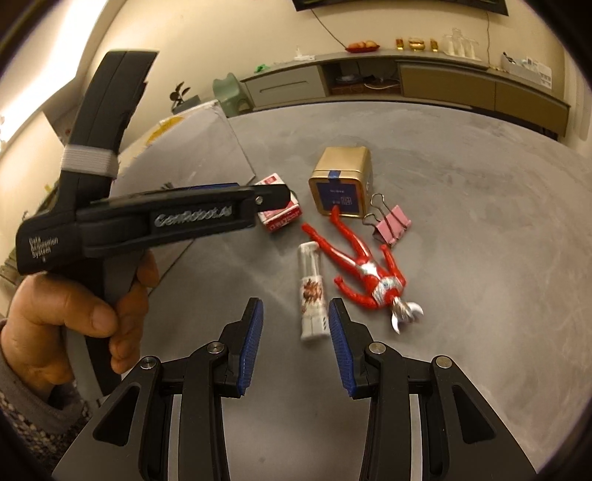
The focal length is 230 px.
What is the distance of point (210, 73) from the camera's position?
166.0 cm

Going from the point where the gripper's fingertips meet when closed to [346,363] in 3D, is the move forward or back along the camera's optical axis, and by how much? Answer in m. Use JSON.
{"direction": "back", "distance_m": 0.053}

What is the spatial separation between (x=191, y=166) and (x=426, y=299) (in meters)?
0.255

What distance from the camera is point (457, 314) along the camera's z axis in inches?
4.88

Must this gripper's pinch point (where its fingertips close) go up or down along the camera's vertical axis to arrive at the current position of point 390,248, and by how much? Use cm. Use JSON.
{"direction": "up", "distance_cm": 3.4}

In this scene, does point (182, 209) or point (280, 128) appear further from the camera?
point (280, 128)

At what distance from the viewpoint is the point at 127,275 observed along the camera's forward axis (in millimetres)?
105

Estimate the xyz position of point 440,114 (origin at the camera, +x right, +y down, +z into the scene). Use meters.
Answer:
(0.254, -0.224, 0.285)

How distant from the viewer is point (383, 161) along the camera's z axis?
0.246 meters

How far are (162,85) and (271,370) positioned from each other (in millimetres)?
3137

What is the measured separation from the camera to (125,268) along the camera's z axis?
0.337 ft

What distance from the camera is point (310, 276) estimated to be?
0.170m

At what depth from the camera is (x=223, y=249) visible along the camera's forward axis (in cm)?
23.5

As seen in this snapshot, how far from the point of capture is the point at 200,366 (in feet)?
0.215

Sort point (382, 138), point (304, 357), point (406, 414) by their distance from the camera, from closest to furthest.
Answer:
point (406, 414) < point (304, 357) < point (382, 138)

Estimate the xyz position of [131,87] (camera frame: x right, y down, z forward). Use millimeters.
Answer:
(-72, -70, 64)

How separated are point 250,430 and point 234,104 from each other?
206.2 cm

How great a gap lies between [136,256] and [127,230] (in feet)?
0.170

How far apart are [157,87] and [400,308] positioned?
3.269 metres

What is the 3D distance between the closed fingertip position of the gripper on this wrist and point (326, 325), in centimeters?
3.3

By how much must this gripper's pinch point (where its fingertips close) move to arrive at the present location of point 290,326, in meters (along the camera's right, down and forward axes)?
(-0.003, 0.024, 0.033)

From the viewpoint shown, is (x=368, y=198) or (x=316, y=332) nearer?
(x=316, y=332)

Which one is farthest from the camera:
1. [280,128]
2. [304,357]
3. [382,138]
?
[280,128]

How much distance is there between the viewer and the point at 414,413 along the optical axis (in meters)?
0.098

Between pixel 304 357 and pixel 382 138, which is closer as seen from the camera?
pixel 304 357

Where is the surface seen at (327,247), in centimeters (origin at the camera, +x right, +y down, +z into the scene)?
(2.8, 0.2, 18.4)

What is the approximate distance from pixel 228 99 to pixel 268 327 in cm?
197.1
